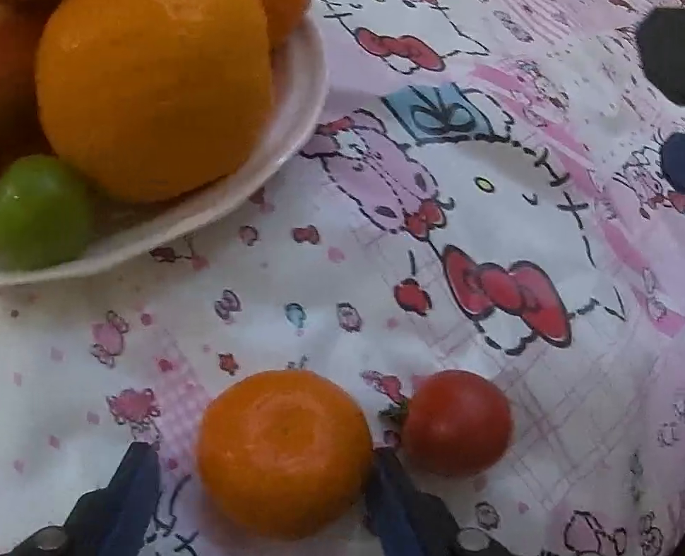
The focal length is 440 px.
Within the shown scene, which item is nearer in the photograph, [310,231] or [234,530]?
[234,530]

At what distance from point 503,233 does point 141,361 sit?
14.5 centimetres

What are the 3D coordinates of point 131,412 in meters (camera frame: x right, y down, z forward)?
(-0.062, 0.039, 0.114)

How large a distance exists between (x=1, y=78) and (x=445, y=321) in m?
0.167

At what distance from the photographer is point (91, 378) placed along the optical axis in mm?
114

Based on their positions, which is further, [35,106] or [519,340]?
[519,340]

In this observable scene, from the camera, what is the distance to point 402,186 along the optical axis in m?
0.169

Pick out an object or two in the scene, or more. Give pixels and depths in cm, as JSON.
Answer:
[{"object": "cloth", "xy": [328, 315], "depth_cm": 14.2}, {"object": "mandarin", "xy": [284, 453], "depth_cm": 9.1}, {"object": "plate", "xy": [300, 104], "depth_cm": 14.7}, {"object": "tomato", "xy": [459, 422], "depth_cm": 11.2}]

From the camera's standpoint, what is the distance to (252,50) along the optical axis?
0.351ft

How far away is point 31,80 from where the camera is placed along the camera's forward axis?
3.94 inches

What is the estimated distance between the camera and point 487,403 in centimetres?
11.6

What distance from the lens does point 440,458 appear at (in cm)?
11.2

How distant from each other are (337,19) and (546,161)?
0.419 feet

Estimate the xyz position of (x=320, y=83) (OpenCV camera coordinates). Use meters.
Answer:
(-0.005, -0.072, 0.149)

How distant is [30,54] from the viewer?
9.7cm

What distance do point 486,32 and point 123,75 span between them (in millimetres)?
224

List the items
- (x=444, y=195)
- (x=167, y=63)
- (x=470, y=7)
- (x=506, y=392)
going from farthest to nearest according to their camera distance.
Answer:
(x=470, y=7), (x=444, y=195), (x=506, y=392), (x=167, y=63)

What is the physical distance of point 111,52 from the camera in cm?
8.3
